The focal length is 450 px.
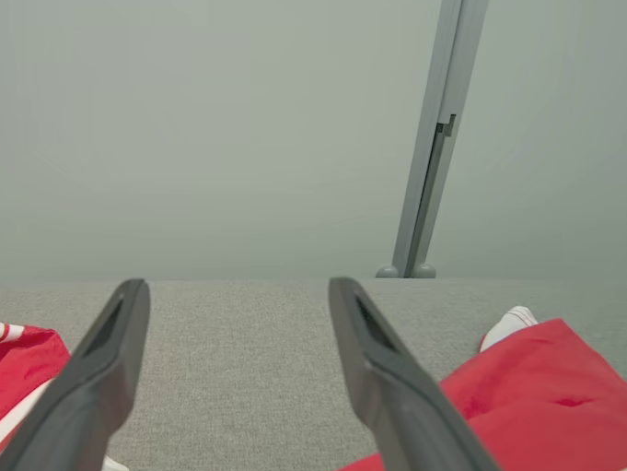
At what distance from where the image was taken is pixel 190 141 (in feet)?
2.166

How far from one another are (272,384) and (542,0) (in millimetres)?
681

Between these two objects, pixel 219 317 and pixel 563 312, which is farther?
pixel 563 312

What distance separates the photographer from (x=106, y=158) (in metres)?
0.642

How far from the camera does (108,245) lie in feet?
2.284

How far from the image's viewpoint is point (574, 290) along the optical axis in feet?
1.703

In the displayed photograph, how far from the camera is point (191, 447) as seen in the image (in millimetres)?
260

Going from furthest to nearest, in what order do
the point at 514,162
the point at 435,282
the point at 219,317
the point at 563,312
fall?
the point at 514,162 > the point at 435,282 > the point at 563,312 > the point at 219,317

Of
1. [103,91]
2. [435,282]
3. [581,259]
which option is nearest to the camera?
[435,282]

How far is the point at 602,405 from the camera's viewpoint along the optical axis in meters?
0.277

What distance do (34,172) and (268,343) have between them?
493 millimetres

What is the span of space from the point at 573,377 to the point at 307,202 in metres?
0.485

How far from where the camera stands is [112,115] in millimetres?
621

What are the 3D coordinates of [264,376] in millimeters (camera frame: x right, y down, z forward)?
(-35, 103, 325)

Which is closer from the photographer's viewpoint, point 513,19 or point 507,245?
point 513,19

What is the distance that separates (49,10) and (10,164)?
0.729ft

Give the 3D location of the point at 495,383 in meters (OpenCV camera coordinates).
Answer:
(0.114, 0.093, 0.294)

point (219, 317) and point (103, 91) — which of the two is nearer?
point (219, 317)

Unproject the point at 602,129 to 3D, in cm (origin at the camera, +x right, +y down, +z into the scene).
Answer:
(46.9, -17.2, 80.1)

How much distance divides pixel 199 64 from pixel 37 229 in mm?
358

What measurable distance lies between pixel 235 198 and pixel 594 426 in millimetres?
558

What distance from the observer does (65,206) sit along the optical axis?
2.151ft

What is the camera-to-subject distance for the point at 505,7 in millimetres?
691
